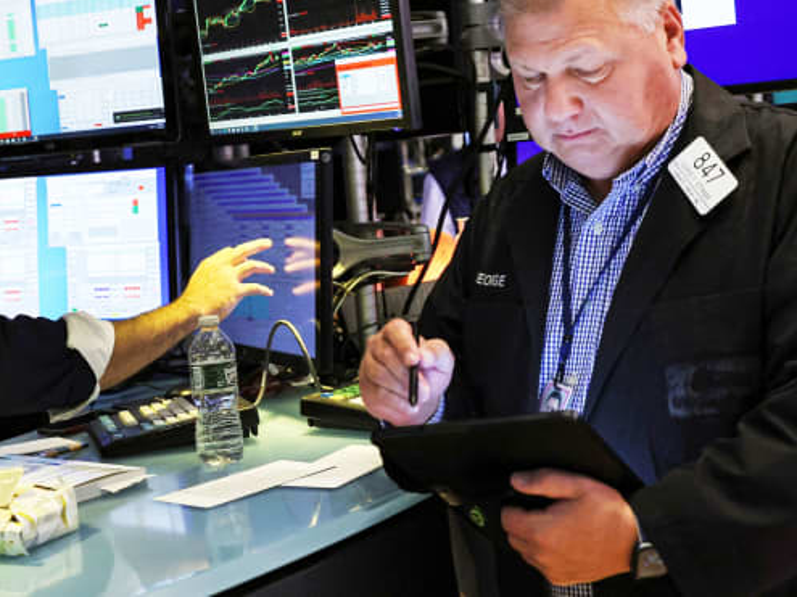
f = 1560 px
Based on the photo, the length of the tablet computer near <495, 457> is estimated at 25.3 centimeters.
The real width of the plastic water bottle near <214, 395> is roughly 5.9 centimeters.
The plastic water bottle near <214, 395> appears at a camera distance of 218.2 centimeters.
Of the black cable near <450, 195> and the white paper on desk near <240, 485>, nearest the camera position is the white paper on desk.
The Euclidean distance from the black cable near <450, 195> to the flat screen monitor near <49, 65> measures 75.9 centimeters.
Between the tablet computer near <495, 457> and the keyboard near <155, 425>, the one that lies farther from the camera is the keyboard.
